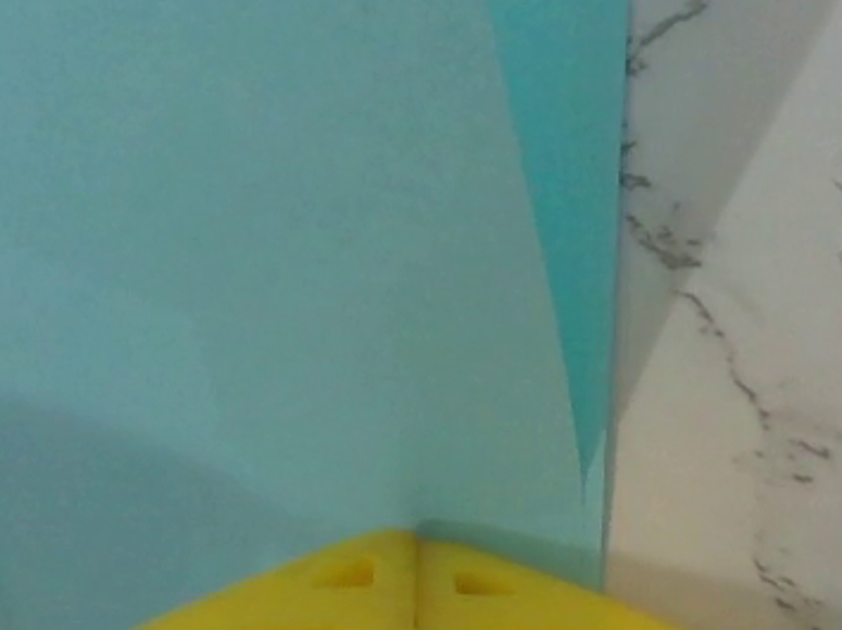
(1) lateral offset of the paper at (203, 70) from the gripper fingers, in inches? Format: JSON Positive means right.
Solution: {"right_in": -0.8}
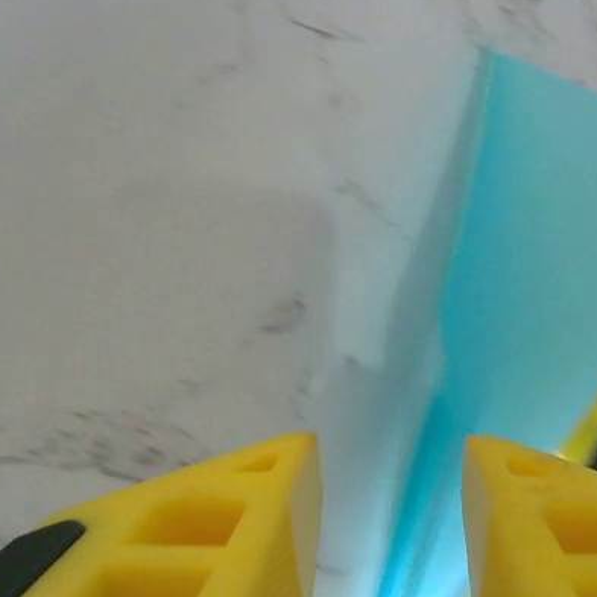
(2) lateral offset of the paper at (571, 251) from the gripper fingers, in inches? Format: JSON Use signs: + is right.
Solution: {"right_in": 1.9}
